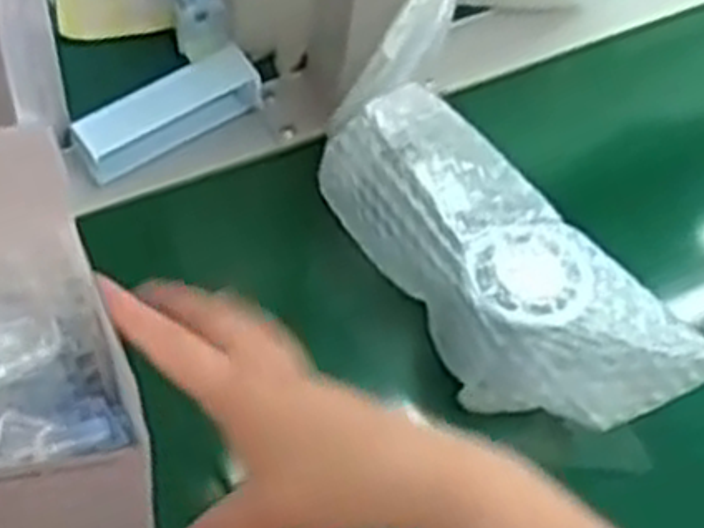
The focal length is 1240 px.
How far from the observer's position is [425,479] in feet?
1.324

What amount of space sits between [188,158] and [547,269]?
20.0 cm

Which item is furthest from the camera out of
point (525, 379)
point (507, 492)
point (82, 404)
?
point (525, 379)

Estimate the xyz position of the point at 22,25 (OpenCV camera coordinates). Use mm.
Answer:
(-150, -109, 552)

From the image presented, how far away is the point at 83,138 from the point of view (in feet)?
2.081

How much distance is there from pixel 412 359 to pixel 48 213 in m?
0.290

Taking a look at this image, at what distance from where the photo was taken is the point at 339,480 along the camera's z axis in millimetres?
414

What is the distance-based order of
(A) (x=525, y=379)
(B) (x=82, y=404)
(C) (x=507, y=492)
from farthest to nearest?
(A) (x=525, y=379) → (B) (x=82, y=404) → (C) (x=507, y=492)

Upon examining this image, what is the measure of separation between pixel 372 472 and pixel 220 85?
1.011ft

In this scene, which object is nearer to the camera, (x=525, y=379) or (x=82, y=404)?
(x=82, y=404)

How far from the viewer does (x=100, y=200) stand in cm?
64.9

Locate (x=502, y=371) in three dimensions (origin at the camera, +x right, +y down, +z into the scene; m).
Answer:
(0.065, 0.049, 0.578)

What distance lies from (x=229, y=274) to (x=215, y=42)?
0.838ft

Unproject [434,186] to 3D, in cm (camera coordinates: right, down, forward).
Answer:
(3.6, -3.5, 58.7)

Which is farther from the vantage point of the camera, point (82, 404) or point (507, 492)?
point (82, 404)

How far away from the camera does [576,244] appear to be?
59.3 cm

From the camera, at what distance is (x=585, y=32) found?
0.759 m

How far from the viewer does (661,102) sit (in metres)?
1.065

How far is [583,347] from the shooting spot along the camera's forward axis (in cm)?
57.1

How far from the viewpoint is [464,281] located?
57.5 centimetres

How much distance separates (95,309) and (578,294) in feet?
0.806

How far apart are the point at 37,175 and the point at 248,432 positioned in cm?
11.4

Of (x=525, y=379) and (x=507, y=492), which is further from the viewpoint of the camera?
(x=525, y=379)
